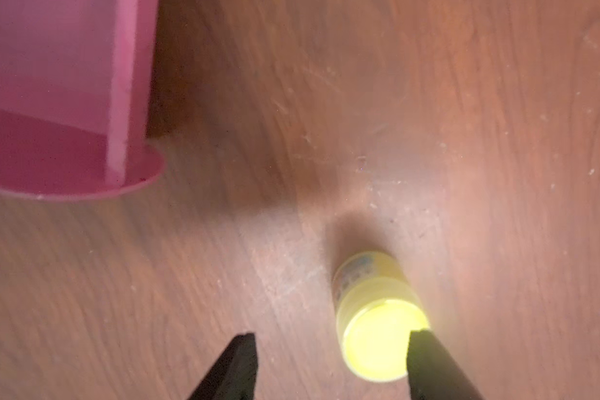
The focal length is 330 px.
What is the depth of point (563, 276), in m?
0.163
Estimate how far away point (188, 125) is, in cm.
13.0
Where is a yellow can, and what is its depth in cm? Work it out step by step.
Pixel: (379, 312)
Edge pixels: (336, 326), (420, 305)
Span in pixels = √((420 - 336)² + (326 - 305)²) = 87 px
Real span ≈ 3.2 cm
Depth = focal length · real span / span in pixels = 330 · 3.2 / 87 = 12.1 cm
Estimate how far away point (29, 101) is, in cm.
12.3
